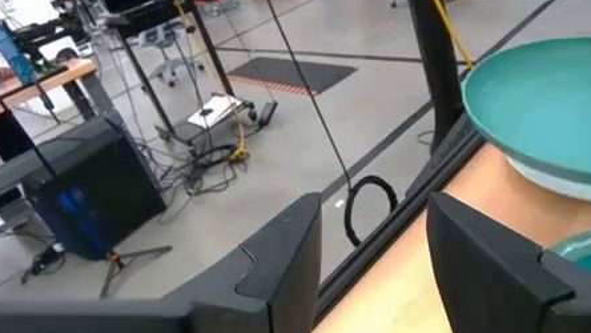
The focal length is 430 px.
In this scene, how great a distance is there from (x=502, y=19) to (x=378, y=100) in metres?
1.468

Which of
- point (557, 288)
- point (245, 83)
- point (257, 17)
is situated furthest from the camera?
point (257, 17)

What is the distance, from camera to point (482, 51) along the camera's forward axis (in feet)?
9.911

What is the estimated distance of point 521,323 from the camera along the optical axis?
0.062m

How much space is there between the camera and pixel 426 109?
2.607m

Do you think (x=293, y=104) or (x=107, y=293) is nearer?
(x=107, y=293)

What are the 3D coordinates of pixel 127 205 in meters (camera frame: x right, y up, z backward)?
(-0.935, -0.216, -2.520)

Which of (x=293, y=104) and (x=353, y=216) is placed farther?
(x=293, y=104)

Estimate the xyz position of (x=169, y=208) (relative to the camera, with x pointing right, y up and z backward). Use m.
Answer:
(-0.744, -0.247, -2.674)

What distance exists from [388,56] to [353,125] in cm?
110.3

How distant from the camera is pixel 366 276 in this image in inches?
19.12

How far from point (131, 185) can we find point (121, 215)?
0.170 m

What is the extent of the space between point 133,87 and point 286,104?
1.839 metres

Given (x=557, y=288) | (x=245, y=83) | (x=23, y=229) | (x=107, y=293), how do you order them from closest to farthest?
(x=557, y=288) → (x=107, y=293) → (x=23, y=229) → (x=245, y=83)

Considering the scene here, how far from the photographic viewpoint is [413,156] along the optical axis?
2251 mm

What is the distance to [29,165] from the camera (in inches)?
90.70

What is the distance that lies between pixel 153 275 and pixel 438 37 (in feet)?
5.648

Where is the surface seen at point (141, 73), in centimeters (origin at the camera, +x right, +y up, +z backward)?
(-108.3, 66.0, -313.4)

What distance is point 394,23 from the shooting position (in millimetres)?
4214

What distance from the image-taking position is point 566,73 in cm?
47.8

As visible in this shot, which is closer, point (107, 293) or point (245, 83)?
point (107, 293)

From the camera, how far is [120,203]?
248.6cm

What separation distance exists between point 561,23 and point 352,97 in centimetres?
165.8
